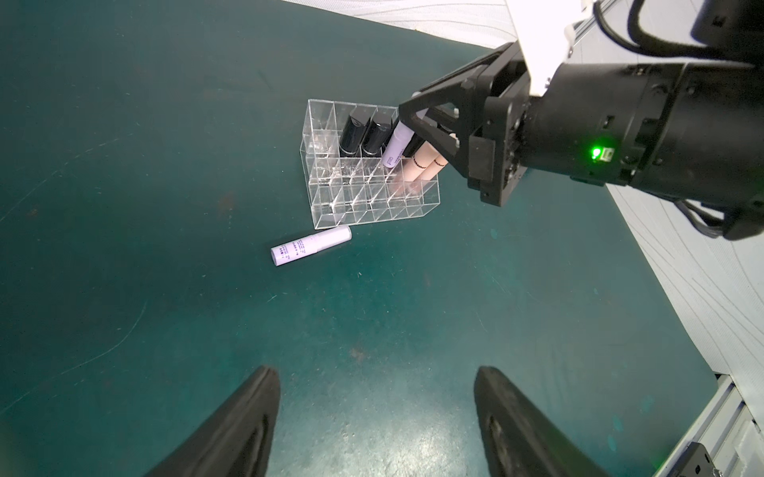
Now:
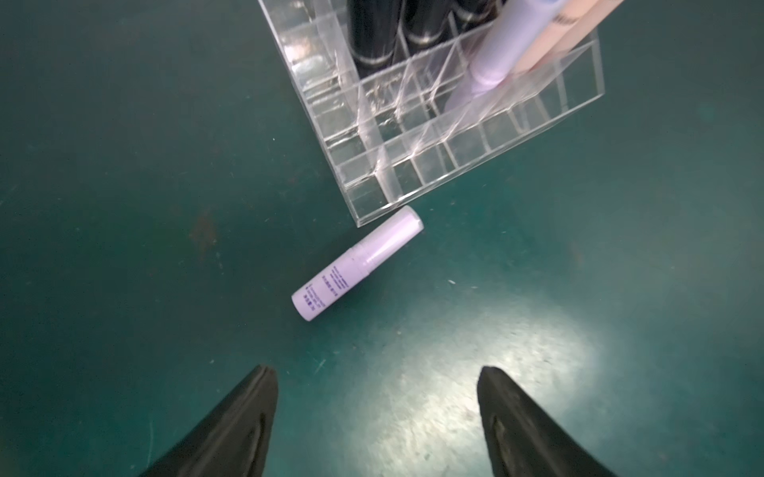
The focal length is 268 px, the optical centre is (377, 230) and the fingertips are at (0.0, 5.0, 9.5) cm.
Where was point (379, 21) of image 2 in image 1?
[354, 139]
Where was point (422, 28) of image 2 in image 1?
[369, 149]
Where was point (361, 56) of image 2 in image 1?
[342, 148]
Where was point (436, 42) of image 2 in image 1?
[374, 156]
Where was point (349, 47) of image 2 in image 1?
[339, 143]
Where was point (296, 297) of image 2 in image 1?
[274, 249]
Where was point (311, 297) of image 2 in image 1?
[284, 250]
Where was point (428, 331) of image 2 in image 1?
[341, 297]
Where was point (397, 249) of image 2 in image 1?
[335, 244]
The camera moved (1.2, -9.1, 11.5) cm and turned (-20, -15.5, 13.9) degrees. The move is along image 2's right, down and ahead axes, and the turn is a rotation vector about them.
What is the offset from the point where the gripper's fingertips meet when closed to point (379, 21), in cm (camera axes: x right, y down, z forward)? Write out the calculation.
Same point in image 1: (354, 139)
Lens distortion: small, but non-square pixels can throw off triangulation
Estimated depth ≈ 9.6 cm
Right of the camera ≈ 0.1 cm
Down from the camera ≈ -7.0 cm
From the fingertips = (right, down, depth) - fingertips = (0.1, -7.0, 9.6) - (0.0, 5.0, 9.5) = (0.1, -12.0, 0.1) cm
Between the fingers? no
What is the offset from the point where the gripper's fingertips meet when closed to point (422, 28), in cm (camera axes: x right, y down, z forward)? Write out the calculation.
Same point in image 1: (369, 149)
Lens distortion: small, but non-square pixels can throw off triangulation
Estimated depth ≈ 10.5 cm
Right of the camera ≈ 1.8 cm
Down from the camera ≈ -7.4 cm
From the fingertips = (right, down, depth) - fingertips = (1.8, -7.4, 10.5) - (0.0, 5.0, 9.5) = (1.8, -12.4, 1.0) cm
Between the fingers? no
